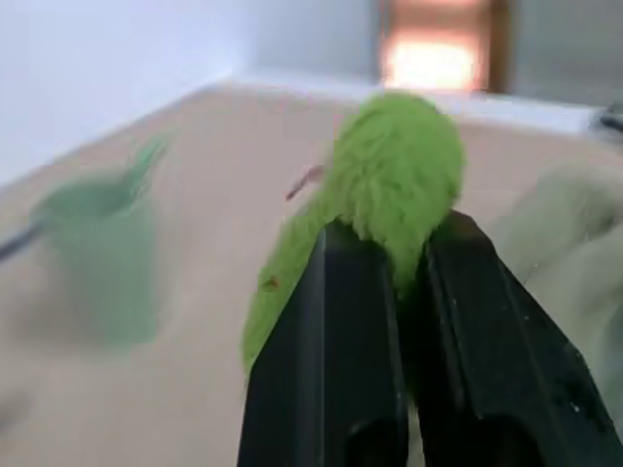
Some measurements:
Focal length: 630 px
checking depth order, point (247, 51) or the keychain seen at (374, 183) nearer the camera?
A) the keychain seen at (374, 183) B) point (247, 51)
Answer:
A) the keychain seen at (374, 183)
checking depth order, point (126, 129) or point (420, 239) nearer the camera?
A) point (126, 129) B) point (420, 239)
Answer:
B) point (420, 239)
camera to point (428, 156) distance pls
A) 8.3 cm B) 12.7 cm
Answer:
A) 8.3 cm
